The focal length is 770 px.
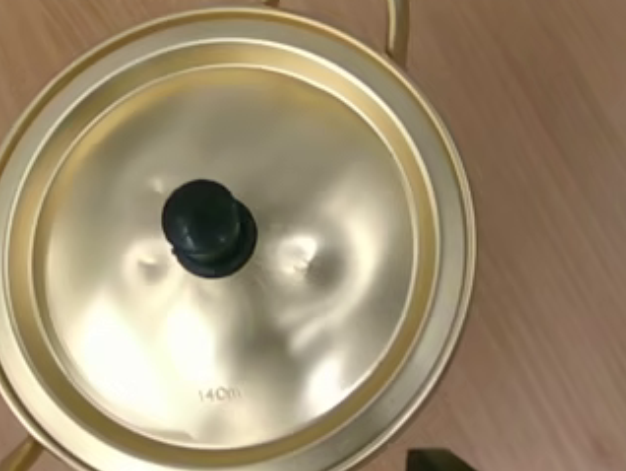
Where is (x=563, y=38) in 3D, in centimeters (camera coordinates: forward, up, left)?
(33.7, 8.4, -10.7)

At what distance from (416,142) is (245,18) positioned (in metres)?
0.076

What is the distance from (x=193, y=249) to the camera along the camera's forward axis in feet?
0.746

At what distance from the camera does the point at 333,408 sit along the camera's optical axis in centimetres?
24.1

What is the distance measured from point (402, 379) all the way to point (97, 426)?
10.0 cm

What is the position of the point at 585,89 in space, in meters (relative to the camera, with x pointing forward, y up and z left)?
(0.329, 0.061, -0.114)

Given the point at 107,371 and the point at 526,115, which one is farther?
the point at 526,115

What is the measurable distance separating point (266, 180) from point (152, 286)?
2.08 inches

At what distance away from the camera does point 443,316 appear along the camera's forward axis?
0.788ft

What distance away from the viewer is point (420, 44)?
34.2cm

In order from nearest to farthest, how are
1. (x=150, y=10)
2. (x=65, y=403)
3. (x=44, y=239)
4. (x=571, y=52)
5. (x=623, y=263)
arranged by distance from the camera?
(x=65, y=403) < (x=44, y=239) < (x=623, y=263) < (x=571, y=52) < (x=150, y=10)

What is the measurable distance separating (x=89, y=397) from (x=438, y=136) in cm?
14.4

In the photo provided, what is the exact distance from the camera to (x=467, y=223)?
0.247 m

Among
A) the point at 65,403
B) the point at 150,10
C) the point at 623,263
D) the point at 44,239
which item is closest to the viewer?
the point at 65,403

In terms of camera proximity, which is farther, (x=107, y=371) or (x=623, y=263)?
(x=623, y=263)

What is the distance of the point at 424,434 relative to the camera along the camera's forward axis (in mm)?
298

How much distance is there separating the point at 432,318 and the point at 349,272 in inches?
1.20

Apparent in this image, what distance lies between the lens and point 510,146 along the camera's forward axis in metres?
0.326

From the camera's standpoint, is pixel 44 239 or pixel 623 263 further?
pixel 623 263

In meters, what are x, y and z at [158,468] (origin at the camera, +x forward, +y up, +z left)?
(0.237, -0.074, 0.049)

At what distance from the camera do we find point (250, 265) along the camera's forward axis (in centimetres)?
24.9

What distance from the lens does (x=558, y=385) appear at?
29.8 centimetres

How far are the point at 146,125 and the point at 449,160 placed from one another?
108 millimetres
